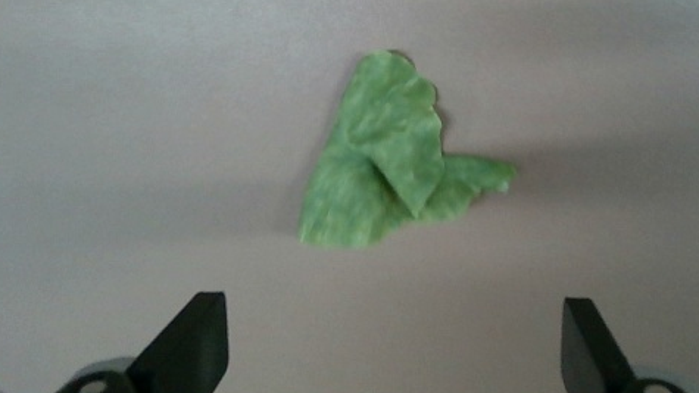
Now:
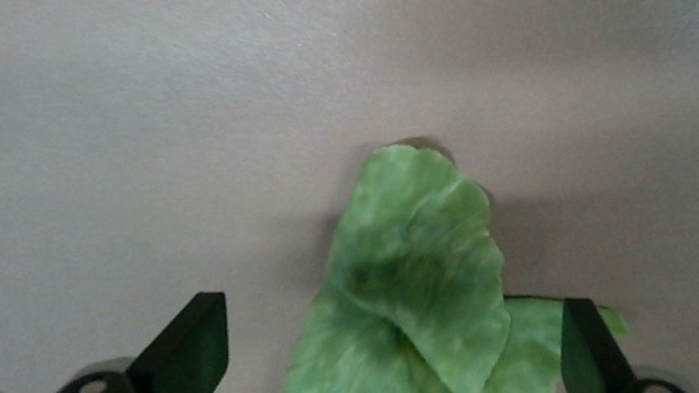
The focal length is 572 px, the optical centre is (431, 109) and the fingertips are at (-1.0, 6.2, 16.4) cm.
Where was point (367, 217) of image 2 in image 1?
[359, 94]
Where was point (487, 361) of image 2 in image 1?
[429, 188]
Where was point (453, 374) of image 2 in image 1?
[407, 193]
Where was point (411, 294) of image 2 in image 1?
[384, 144]
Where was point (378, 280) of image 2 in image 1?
[364, 134]
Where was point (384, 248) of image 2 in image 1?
[369, 114]
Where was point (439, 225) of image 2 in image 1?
[403, 104]
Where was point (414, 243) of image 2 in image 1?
[387, 113]
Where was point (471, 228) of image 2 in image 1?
[423, 106]
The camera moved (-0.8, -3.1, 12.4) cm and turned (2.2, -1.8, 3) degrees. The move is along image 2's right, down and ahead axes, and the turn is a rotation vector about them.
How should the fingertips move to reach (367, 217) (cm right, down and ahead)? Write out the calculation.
Match in image 1: (359, 94)
Lens distortion: small
Corrected for the turn = (359, 94) rotated by (-2.2, 1.8, -3) degrees = (377, 119)
Disparity in y = 119 − 217 = -98 px
Pixels from centre = 119 − 109 = 10 px
Depth = (focal length × move down − pixels from centre × move ahead) ÷ disparity = (572 × (-3.1) − 10 × 12.4) ÷ (-98) = (-1773.2 − 124) ÷ (-98) = -1897.2 ÷ (-98) = 19.4 cm
Right of the camera = (x − centre x) × depth ÷ focal length = (367 − 431) × 19.4 ÷ 572 = -2.2 cm
Down from the camera = (y − centre y) × depth ÷ focal length = (217 − 109) × 19.4 ÷ 572 = 3.7 cm
Offset = (right, down, depth) − fingertips = (-2.2, 3.7, 19.4) − (-1.0, 6.2, 16.4) = (-1.2, -2.5, 3.0) cm
Would the fingertips close on that exact spot? no
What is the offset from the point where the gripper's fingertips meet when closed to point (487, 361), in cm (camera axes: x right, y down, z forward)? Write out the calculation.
Match in image 1: (429, 188)
Lens distortion: small
Corrected for the turn = (429, 188) rotated by (-2.2, 1.8, -3) degrees = (452, 210)
Disparity in y = 210 − 361 = -151 px
Pixels from centre = 210 − 109 = 101 px
Depth = (focal length × move down − pixels from centre × move ahead) ÷ disparity = (572 × (-3.1) − 101 × 12.4) ÷ (-151) = (-1773.2 − 1252.4) ÷ (-151) = -3025.6 ÷ (-151) = 20.0 cm
Right of the camera = (x − centre x) × depth ÷ focal length = (487 − 431) × 20.0 ÷ 572 = 2.0 cm
Down from the camera = (y − centre y) × depth ÷ focal length = (361 − 109) × 20.0 ÷ 572 = 8.8 cm
Offset = (right, down, depth) − fingertips = (2.0, 8.8, 20.0) − (-1.0, 6.2, 16.4) = (3.0, 2.6, 3.6) cm
Would the fingertips close on that exact spot? no
